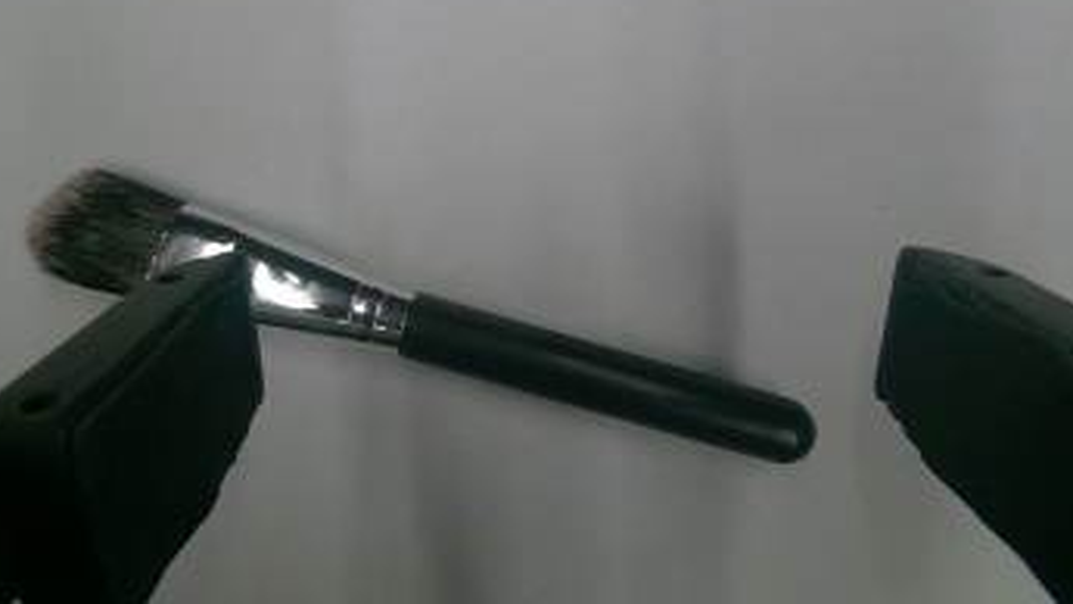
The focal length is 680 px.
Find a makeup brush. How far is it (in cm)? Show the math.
Position in the image: (113, 238)
Edge pixels: (37, 209), (789, 460)
Span in pixels = √((789 - 37)² + (460 - 209)²) = 793 px
Actual span ≈ 14.7 cm
Distance = focal length · actual span / span in pixels = 680 · 14.7 / 793 = 12.6 cm
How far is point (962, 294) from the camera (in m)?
0.074
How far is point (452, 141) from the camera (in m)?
0.128
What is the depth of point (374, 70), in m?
0.127
